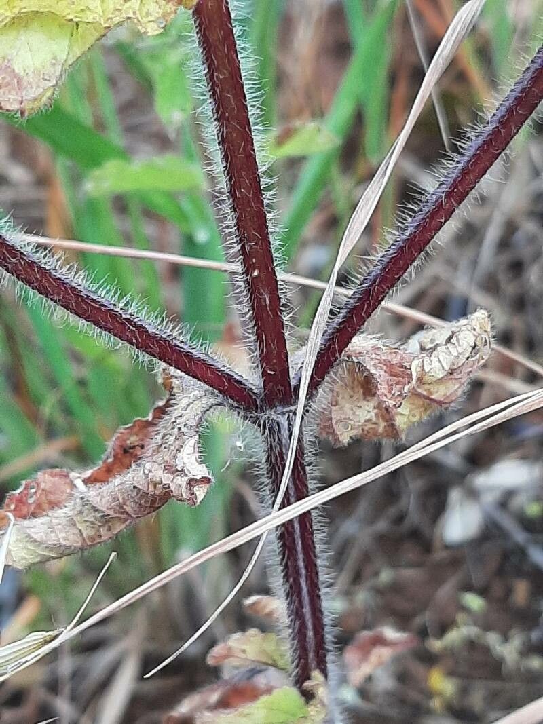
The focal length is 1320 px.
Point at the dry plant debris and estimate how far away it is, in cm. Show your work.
Pixel: (401, 380)
Edge pixels: (320, 423), (491, 332)
Size in pixels = sqrt((491 - 320)^2 + (423 - 332)^2) = 194 px
Physical size: about 2.9 cm
Distance = focal length * physical size / size in pixels = 1320 * 2.9 / 194 = 19.7 cm
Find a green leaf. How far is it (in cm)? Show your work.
Pixel: (144, 176)
Edge pixels: (87, 180), (203, 174)
Size in pixels = sqrt((203 - 87)^2 + (180 - 174)^2) = 116 px
Physical size: about 2.1 cm
Distance = focal length * physical size / size in pixels = 1320 * 2.1 / 116 = 23.9 cm
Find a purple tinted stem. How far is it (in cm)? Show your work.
Pixel: (298, 558)
Edge pixels: (279, 417), (309, 678)
Size in pixels = sqrt((309 - 279)^2 + (678 - 417)^2) = 263 px
Physical size: about 4.2 cm
Distance = focal length * physical size / size in pixels = 1320 * 4.2 / 263 = 21.1 cm
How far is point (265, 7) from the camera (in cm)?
27.3
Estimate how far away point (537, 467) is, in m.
0.310
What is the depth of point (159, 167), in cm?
24.0
